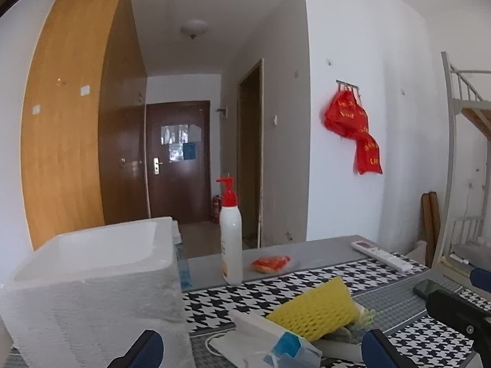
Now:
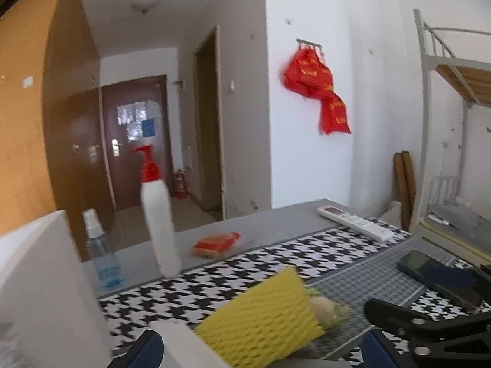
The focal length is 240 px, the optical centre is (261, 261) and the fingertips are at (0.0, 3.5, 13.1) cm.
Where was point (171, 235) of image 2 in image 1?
[239, 250]
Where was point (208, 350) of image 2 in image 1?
[280, 327]
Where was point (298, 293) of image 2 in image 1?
[343, 294]
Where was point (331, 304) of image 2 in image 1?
[363, 309]
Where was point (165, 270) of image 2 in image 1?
[230, 278]
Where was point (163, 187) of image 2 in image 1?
[237, 212]
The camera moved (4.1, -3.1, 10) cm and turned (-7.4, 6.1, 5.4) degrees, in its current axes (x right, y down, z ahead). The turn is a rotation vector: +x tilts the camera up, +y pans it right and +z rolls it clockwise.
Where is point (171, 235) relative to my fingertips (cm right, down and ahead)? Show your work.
Match in image 1: (239, 250)
Lens distortion: too large to triangulate
Depth ≈ 32.5 cm
Right of the camera ≈ -12.9 cm
Down from the camera ≈ -3.8 cm
Offset = (right, down, depth) - fingertips = (-12.9, -3.8, 32.5) - (0.0, 3.5, 13.1) = (-12.9, -7.3, 19.4) cm
Between the fingers? no
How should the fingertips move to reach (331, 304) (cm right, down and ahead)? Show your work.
Match in image 1: (363, 309)
Lens distortion: small
Without the rotation = (363, 309) rotated by (7.4, -6.1, -5.4) degrees = (335, 268)
Disparity in y = 268 - 304 = -36 px
Pixels from centre = 268 - 261 = 7 px
Depth = (focal length × move down - pixels from centre × move ahead) / disparity = (240 × (-3.1) - 7 × 10) / (-36) = (-744 - 70) / (-36) = -814 / (-36) = 22.6 cm
Right of the camera ≈ 6.9 cm
Down from the camera ≈ 4.3 cm
Offset = (right, down, depth) - fingertips = (6.9, 4.3, 22.6) - (0.0, 3.5, 13.1) = (6.9, 0.8, 9.5) cm
Between the fingers? no
